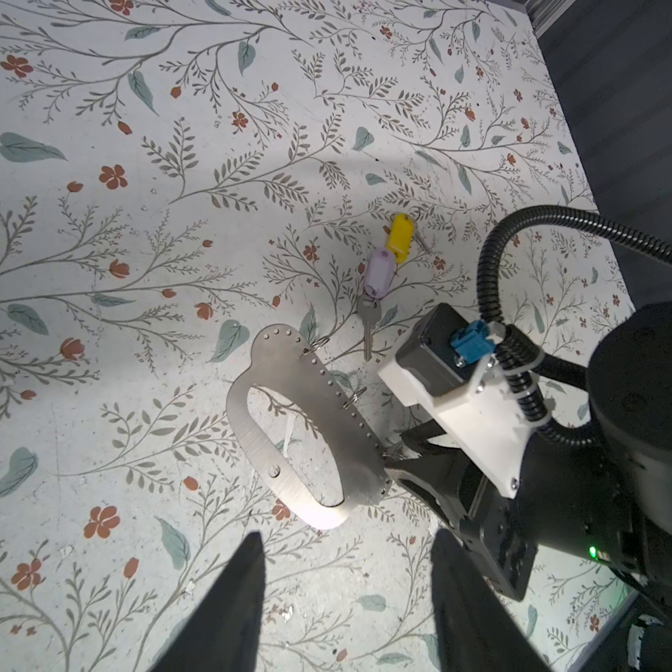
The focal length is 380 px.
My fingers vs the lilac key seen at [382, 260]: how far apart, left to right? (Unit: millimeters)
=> Right: 32 millimeters
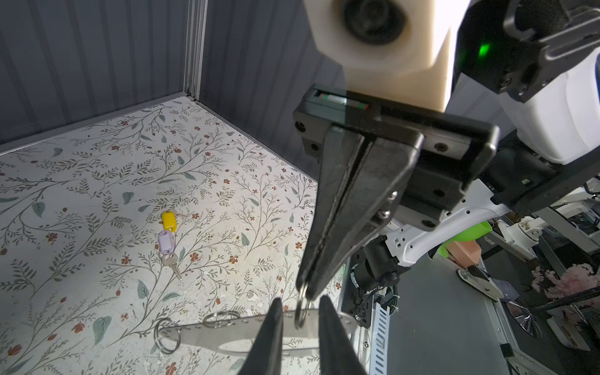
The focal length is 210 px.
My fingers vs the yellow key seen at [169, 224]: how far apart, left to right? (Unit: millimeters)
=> Left: 266 millimeters
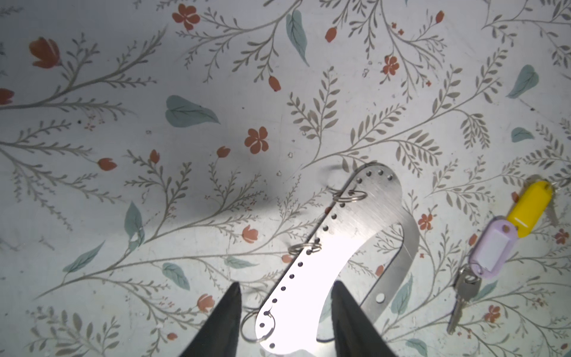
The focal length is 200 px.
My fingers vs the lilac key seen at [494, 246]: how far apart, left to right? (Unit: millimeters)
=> Right: 171 millimeters
